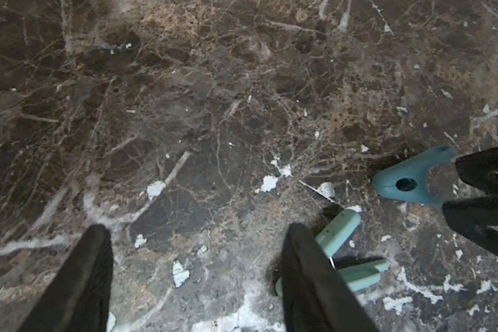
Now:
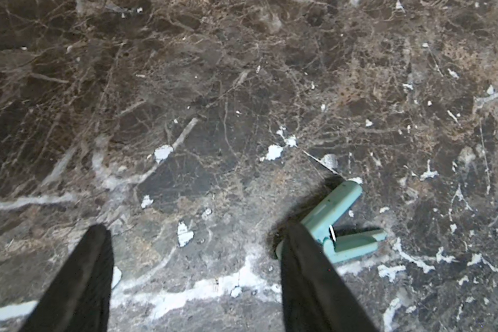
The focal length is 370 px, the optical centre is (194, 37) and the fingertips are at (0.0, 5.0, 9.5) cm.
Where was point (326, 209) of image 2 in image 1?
[325, 240]
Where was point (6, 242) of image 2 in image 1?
out of view
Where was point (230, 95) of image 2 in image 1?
[222, 127]
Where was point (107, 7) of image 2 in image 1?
[96, 45]
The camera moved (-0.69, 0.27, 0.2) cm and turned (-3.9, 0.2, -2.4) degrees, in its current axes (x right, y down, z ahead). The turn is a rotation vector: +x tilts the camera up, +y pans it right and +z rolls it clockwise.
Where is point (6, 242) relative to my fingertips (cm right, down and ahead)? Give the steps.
Match in image 1: out of view, so can't triangulate
Depth ≈ 16.3 cm
Right of the camera ≈ -8.3 cm
Down from the camera ≈ 8.5 cm
Offset = (right, down, depth) - fingertips = (-8.3, 8.5, 16.3) - (0.0, 5.0, 9.5) = (-8.3, 3.5, 6.8) cm
Between the fingers? no
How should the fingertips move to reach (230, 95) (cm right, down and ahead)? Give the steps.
Match in image 1: (222, 127)
Lens distortion: small
With the camera's turn undone = (222, 127) rotated by (3.9, -0.2, 2.4) degrees = (217, 102)
Disparity in x = 217 - 230 = -13 px
Pixels from centre = 217 - 194 = 23 px
Depth = (focal length × move right - pixels from centre × move ahead) / disparity = (370 × (-0.69) - 23 × 0.2) / (-13) = (-255.3 - 4.6) / (-13) = -259.9 / (-13) = 20.0 cm
Right of the camera ≈ 1.9 cm
Down from the camera ≈ 2.9 cm
Offset = (right, down, depth) - fingertips = (1.9, 2.9, 20.0) - (0.0, 5.0, 9.5) = (1.9, -2.1, 10.5) cm
Between the fingers? no
